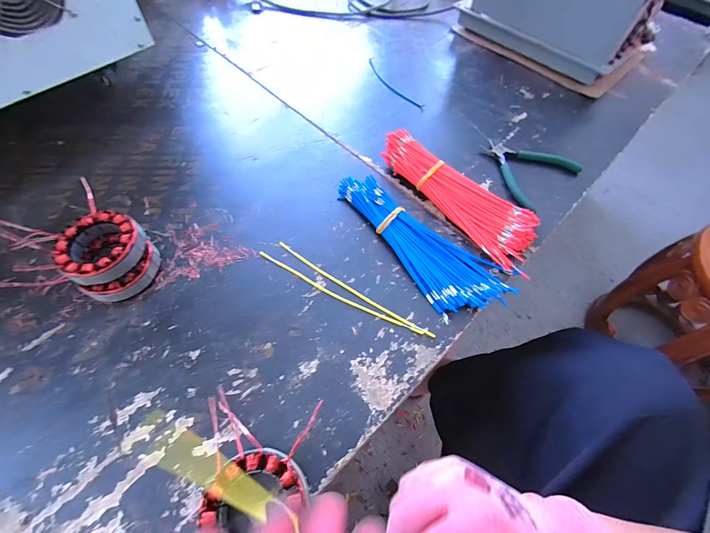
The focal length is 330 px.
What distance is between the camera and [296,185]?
0.498 metres

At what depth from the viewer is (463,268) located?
1.377 feet

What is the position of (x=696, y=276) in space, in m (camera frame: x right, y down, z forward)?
(0.690, 0.020, 0.668)

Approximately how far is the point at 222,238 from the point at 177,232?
0.063 meters

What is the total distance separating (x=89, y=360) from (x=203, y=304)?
0.127 meters

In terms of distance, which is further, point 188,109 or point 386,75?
point 386,75

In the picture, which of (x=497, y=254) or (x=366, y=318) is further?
(x=497, y=254)

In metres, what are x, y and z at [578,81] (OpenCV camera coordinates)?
(0.435, -0.360, 0.645)

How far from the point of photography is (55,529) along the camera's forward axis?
288 mm

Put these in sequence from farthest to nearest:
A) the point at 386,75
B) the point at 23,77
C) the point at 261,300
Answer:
the point at 386,75 → the point at 23,77 → the point at 261,300

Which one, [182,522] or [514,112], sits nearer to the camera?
[182,522]

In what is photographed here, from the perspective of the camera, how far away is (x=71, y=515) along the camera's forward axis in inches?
11.55

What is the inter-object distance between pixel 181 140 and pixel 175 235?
189 millimetres

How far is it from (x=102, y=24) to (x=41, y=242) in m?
0.370

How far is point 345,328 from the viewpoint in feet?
1.270

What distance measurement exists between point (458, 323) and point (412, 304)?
5.7 cm

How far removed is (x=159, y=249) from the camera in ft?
1.435

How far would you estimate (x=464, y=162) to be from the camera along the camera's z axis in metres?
0.540

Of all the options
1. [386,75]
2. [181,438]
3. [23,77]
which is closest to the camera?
[181,438]

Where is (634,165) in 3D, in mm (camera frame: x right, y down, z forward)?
(1033, -373, 1222)

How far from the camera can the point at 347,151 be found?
1.731ft

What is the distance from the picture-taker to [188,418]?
1.096ft

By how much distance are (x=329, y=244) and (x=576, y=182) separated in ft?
1.339
